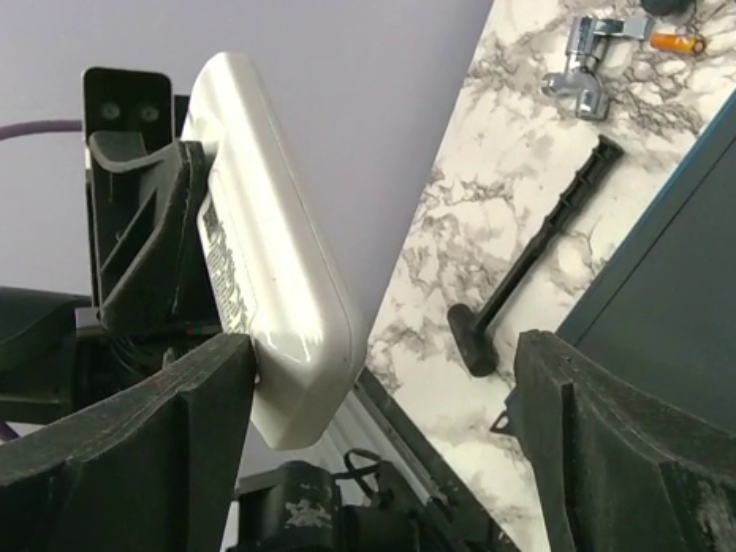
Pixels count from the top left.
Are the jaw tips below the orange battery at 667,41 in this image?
Yes.
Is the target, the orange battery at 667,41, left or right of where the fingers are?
Right.
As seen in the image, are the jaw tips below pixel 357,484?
No.
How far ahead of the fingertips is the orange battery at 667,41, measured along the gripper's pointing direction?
29.7 cm.
